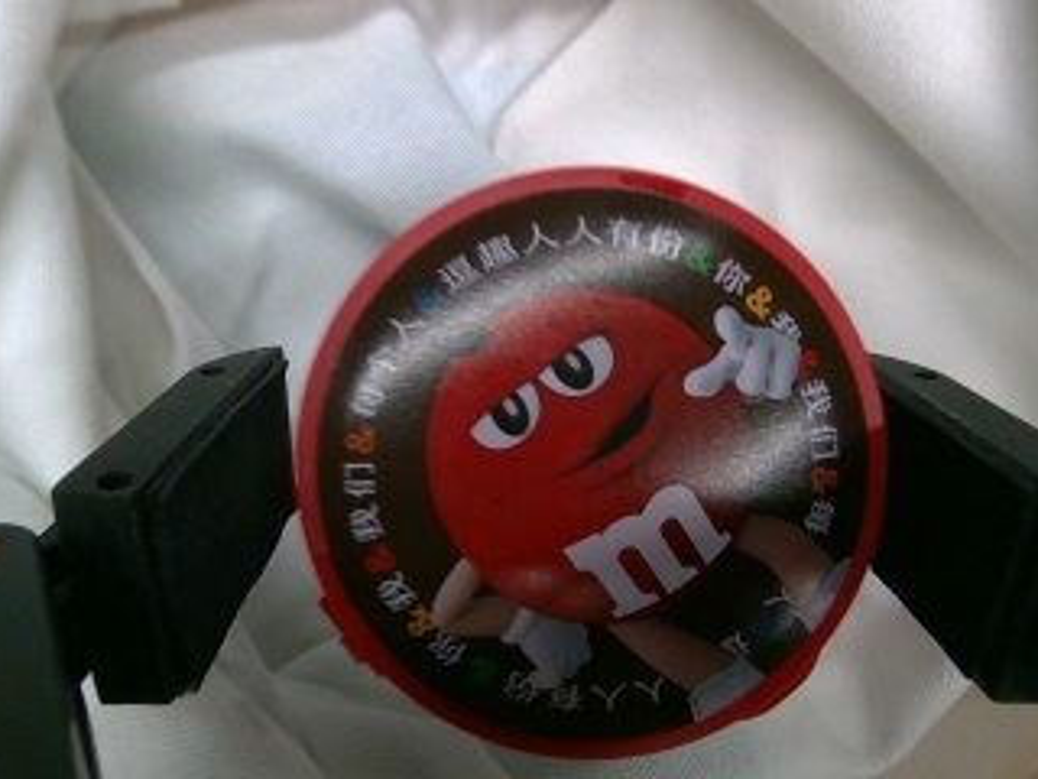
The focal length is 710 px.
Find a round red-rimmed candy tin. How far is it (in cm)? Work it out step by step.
Position in the image: (591, 436)
Opposite edges: (300, 462), (883, 462)
Apparent size = 883 - 300 = 583 px
Actual size ≈ 5.8 cm
Depth = focal length · actual size / apparent size = 710 · 5.8 / 583 = 7.1 cm
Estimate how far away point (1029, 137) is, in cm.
11.9
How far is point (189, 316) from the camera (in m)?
0.140
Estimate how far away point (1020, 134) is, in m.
0.120
